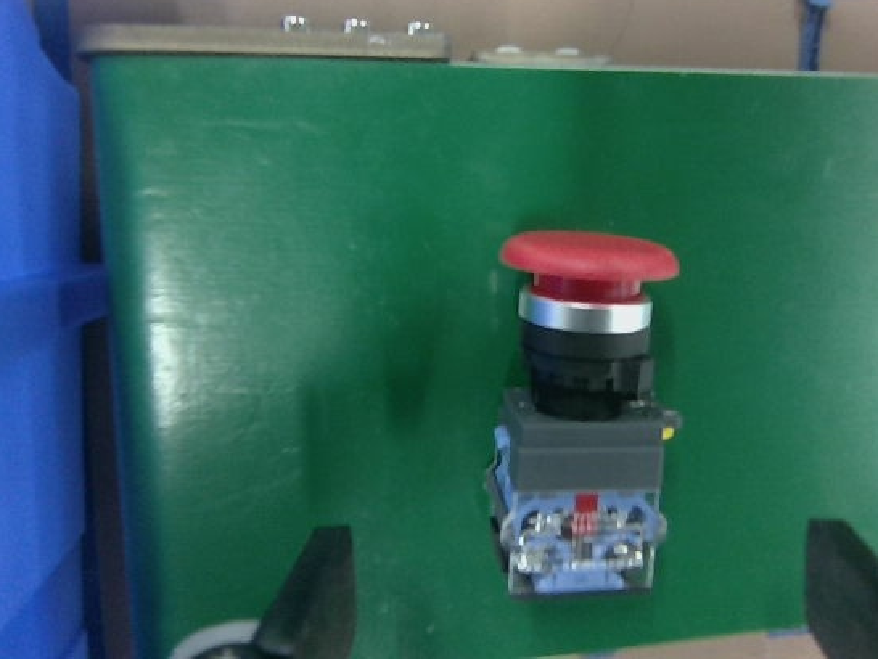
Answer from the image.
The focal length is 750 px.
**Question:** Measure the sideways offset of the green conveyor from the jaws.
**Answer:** 2.3 inches to the left.

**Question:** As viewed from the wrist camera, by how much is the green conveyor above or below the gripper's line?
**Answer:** 2.8 inches up.

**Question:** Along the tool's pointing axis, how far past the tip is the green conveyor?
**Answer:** 0.7 inches.

